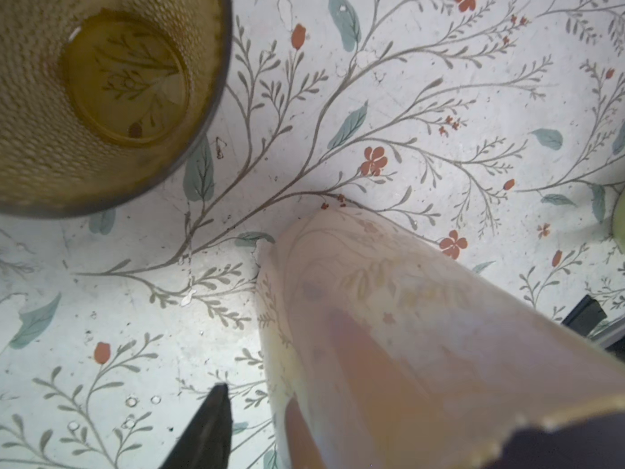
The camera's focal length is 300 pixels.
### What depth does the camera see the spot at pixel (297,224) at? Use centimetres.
Approximately 15.0 cm.

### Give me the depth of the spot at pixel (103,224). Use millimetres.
The spot at pixel (103,224) sits about 127 mm away.

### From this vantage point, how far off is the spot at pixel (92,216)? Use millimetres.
Approximately 125 mm.

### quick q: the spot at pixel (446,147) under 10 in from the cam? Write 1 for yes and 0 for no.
1

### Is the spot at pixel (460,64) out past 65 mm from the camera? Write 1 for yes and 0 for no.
1

